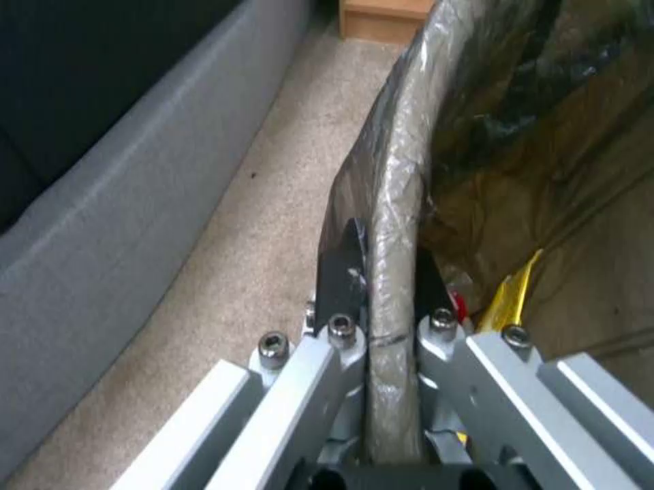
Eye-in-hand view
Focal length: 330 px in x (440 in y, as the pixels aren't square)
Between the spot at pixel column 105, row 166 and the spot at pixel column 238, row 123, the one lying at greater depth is the spot at pixel column 238, row 123.
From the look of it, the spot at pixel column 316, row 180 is 602mm from the camera.
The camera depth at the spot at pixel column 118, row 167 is 377mm.
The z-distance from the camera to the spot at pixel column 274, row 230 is 546mm.
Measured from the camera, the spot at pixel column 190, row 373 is 422mm away.
